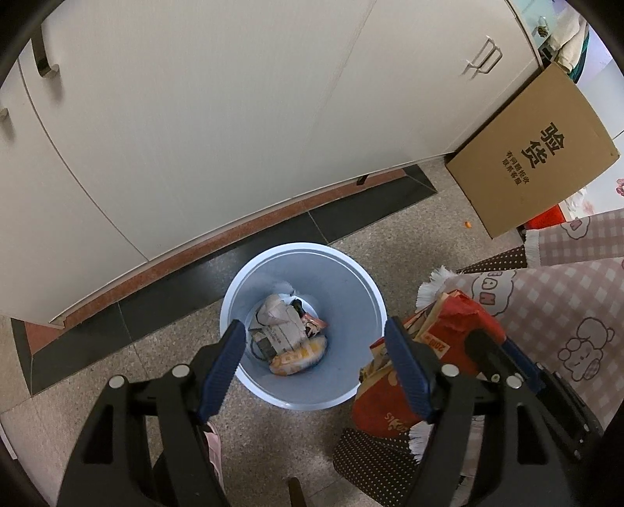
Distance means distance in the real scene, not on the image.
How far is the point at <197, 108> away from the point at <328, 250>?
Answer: 273 millimeters
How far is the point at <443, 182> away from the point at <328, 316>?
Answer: 848 millimeters
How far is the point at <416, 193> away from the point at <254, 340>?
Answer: 778 millimeters
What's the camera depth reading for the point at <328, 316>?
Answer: 525 millimeters
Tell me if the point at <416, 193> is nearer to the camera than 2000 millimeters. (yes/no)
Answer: yes
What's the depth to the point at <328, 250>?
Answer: 367 millimeters
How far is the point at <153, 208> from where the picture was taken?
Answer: 323 millimeters
